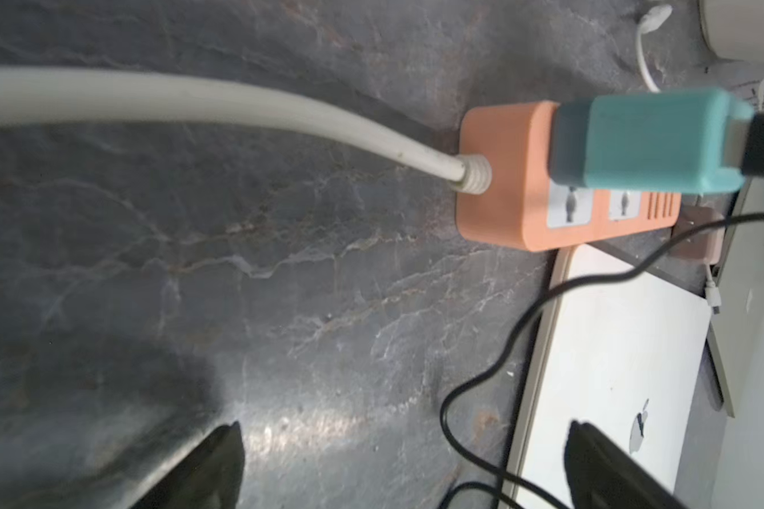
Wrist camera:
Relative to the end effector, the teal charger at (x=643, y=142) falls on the right.
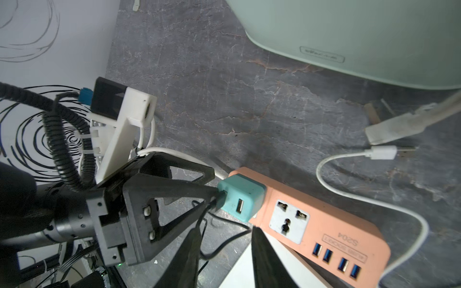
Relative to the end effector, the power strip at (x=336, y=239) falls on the right.
